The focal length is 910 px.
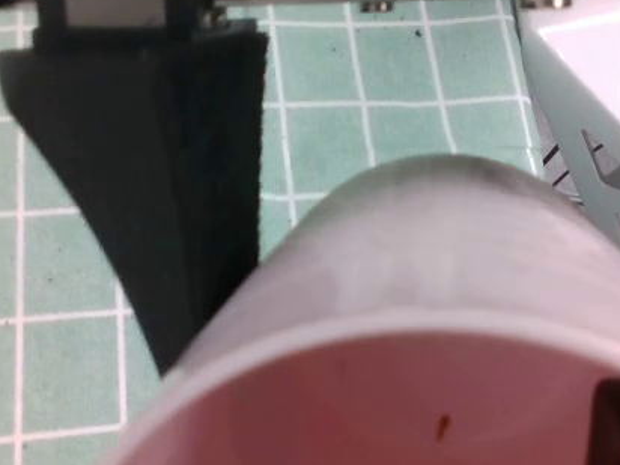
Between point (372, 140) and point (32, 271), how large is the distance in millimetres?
160

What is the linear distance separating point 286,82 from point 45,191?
122mm

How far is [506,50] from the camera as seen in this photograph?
1.457ft

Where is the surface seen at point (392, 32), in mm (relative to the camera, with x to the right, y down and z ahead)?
(40, -97, 443)

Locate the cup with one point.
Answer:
(444, 298)

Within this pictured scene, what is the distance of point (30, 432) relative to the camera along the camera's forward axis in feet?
1.179

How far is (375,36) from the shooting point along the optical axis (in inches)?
17.40

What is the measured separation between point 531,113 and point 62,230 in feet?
0.726

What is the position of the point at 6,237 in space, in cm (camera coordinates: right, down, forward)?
(-12.8, 0.2, 39.2)

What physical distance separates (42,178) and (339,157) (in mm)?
132

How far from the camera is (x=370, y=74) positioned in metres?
0.434

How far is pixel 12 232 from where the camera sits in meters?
0.394

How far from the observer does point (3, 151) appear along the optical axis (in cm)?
40.9

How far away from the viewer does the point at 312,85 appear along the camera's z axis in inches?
17.06

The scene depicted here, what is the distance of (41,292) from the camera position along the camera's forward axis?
1.259ft
